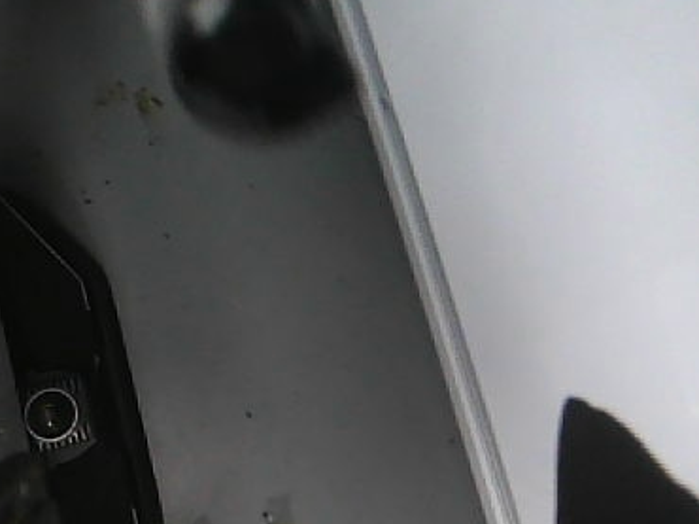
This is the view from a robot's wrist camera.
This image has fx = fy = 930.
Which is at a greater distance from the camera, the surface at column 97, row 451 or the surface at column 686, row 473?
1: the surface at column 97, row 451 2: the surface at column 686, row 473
1
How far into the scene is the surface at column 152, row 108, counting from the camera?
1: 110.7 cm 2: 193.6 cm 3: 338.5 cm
1
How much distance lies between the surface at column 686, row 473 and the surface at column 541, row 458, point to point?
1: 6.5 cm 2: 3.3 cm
1
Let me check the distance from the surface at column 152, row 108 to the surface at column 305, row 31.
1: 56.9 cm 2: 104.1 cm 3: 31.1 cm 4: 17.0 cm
2
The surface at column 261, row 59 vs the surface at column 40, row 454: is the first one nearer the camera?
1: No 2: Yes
2
